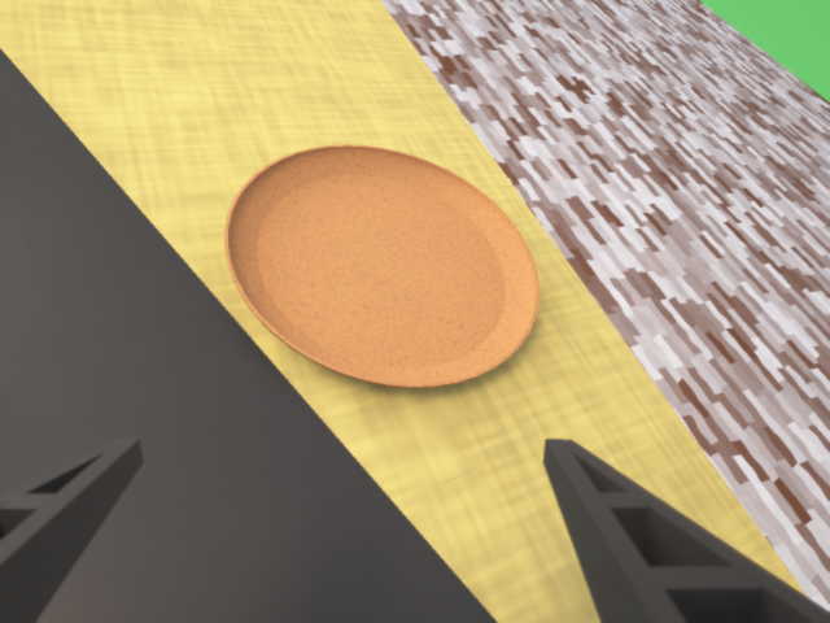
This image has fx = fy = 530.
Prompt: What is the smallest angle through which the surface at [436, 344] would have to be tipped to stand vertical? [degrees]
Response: 90°.

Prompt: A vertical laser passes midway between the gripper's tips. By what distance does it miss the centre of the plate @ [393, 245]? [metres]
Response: 0.147 m.

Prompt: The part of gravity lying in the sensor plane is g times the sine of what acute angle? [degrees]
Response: 41°.

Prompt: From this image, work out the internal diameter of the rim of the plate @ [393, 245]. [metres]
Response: 0.151 m.

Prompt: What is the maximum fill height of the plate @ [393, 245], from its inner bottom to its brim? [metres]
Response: 0.009 m.

